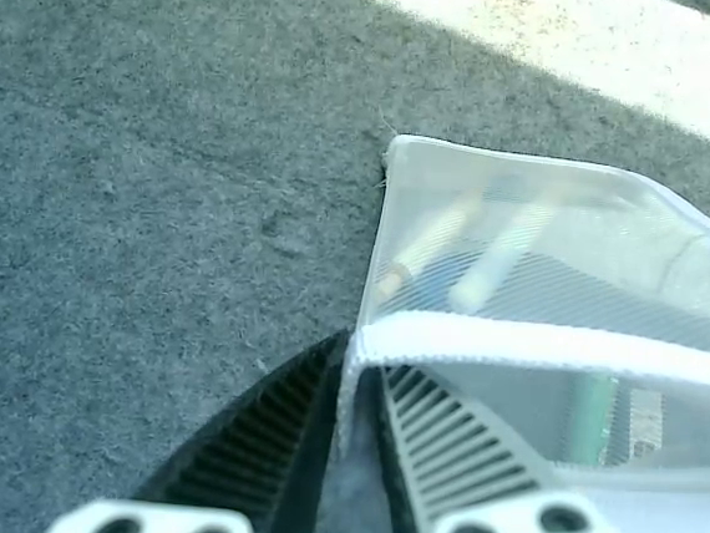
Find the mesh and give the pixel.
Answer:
(558,278)

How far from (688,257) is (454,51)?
15.9cm

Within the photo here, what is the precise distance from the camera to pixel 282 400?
0.109 m

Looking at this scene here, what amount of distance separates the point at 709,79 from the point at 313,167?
221mm

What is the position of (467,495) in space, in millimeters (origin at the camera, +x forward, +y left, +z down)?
(81, -16, 33)

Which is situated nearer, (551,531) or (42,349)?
(551,531)

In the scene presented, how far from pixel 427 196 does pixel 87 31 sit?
198 millimetres

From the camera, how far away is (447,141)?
29.3 cm

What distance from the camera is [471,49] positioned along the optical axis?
301 mm

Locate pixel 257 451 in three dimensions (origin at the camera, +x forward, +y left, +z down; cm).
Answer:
(9.4, 1.6, 3.1)

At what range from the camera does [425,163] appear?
0.946ft

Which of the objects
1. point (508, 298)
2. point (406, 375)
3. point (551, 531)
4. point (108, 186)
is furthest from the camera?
point (108, 186)

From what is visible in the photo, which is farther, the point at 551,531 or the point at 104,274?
the point at 104,274

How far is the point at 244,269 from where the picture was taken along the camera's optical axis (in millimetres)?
282

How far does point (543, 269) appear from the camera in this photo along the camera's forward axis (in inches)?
10.65

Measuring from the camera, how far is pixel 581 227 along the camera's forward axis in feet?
0.901

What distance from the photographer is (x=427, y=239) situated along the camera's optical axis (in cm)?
27.2

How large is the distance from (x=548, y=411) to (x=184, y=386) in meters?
0.170
